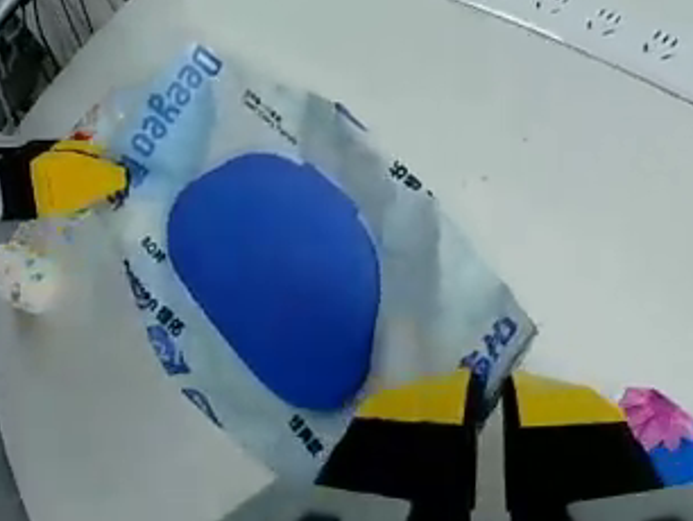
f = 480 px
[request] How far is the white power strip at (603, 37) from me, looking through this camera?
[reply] Somewhere near 24.0 centimeters.
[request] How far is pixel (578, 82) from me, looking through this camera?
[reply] Somewhere near 23.8 centimeters.
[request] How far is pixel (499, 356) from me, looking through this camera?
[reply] Somewhere near 12.8 centimeters.
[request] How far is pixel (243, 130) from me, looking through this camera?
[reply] Somewhere near 19.7 centimeters.
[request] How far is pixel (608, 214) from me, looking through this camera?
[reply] Somewhere near 20.5 centimeters.
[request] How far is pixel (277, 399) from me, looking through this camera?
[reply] Somewhere near 17.1 centimeters.
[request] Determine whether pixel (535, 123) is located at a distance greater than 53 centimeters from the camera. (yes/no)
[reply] no
